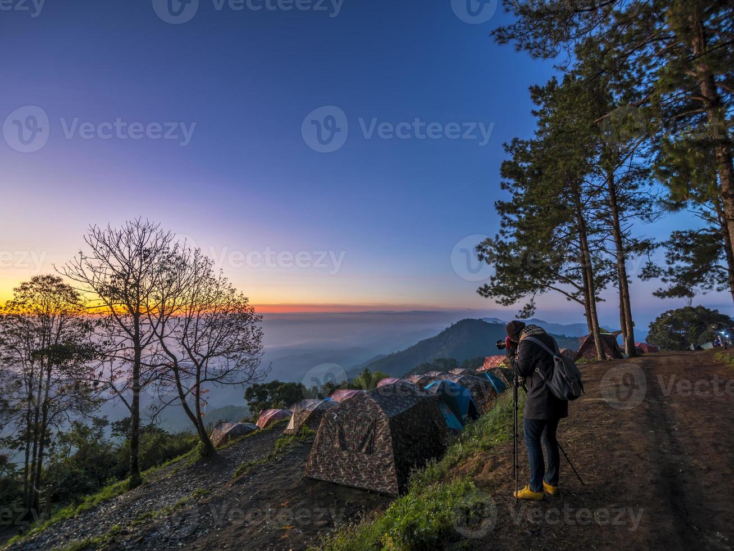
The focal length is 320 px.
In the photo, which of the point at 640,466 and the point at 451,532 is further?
the point at 640,466

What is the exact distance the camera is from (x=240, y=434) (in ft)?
68.1

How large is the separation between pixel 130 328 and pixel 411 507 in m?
14.0

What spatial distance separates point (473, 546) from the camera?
3631 millimetres

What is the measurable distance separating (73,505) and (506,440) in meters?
17.9

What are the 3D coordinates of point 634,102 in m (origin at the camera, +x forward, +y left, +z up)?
(8.94, -7.39, 4.78)

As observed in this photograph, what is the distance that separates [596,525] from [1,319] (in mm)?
24359

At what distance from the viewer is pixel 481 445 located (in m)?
6.96

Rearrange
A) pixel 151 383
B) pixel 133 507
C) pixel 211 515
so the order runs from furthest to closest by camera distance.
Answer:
1. pixel 151 383
2. pixel 133 507
3. pixel 211 515

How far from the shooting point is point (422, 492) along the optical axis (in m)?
5.64

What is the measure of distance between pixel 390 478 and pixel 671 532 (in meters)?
5.06

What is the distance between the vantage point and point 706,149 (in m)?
7.62

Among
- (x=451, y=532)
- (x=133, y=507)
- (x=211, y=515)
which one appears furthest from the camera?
(x=133, y=507)

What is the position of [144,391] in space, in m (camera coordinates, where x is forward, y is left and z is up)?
(13.93, 9.80, -5.12)

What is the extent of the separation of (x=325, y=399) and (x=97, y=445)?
16.4 meters

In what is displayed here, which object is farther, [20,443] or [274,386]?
[274,386]

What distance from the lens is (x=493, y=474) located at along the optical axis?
5.28 m

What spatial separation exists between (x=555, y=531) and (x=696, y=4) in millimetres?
9083

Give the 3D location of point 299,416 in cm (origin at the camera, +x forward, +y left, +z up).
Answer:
(1724, 370, -763)

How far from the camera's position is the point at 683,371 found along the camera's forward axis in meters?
10.7

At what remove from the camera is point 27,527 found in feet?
43.1

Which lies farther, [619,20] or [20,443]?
[20,443]

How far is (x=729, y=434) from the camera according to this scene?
545 centimetres
